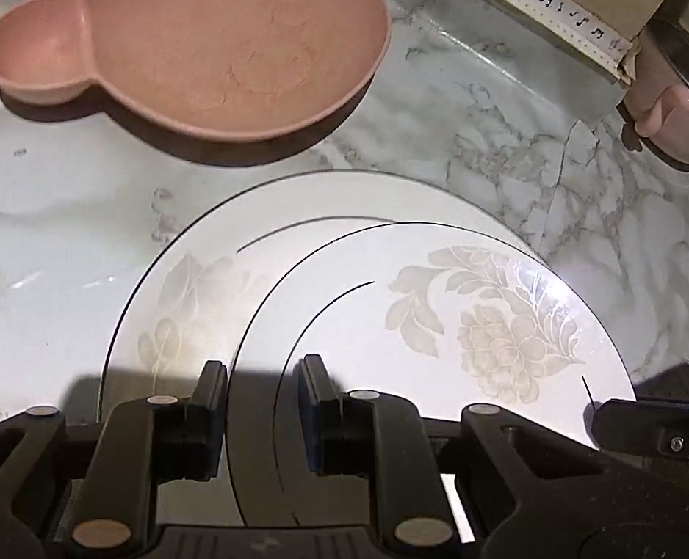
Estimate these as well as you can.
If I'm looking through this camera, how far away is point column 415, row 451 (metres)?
Depth: 0.087 metres.
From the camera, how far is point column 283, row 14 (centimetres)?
I'd estimate 31.2 centimetres.
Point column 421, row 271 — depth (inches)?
Close to 7.9 inches.
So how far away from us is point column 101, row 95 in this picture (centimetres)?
It's 24.6 centimetres away.
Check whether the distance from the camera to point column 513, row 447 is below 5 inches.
yes
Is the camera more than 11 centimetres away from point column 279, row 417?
yes
